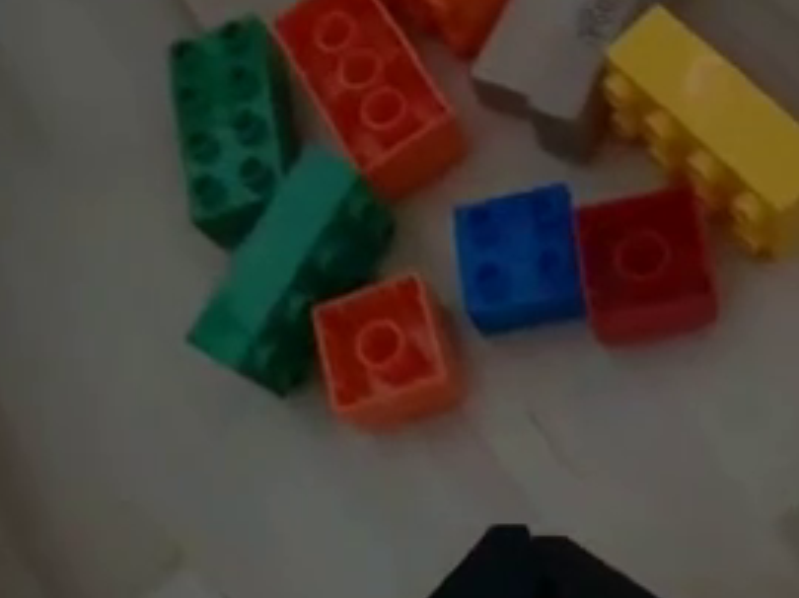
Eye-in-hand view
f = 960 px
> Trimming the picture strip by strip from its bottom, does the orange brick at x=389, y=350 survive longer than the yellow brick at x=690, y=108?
no
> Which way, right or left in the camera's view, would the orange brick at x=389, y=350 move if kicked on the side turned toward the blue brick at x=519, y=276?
left
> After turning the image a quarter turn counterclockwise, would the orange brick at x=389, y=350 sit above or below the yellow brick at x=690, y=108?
below
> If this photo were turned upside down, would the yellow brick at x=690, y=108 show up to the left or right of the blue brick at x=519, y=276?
left
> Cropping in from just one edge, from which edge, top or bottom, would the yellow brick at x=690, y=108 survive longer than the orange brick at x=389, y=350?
bottom
